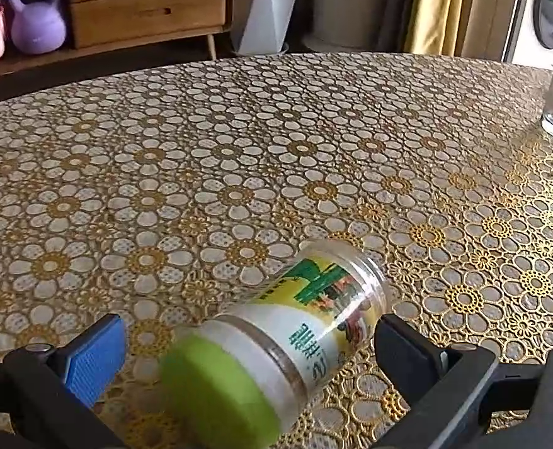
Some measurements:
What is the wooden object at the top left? It is a piece of wooden furniture with a drawer.
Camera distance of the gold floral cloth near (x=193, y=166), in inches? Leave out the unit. 11.0
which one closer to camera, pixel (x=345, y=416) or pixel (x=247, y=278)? pixel (x=345, y=416)
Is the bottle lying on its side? Yes, it is.
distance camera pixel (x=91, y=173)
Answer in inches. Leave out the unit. 10.5
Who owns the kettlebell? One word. Unknown
